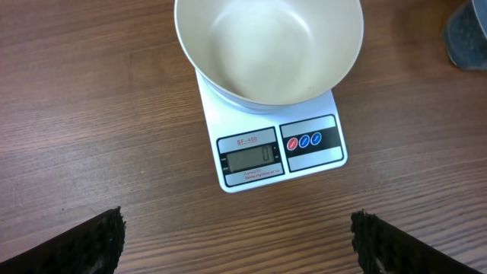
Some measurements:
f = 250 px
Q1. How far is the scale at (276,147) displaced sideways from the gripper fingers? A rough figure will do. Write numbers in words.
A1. Four centimetres to the right.

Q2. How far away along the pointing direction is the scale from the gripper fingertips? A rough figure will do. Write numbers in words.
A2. Eighteen centimetres.

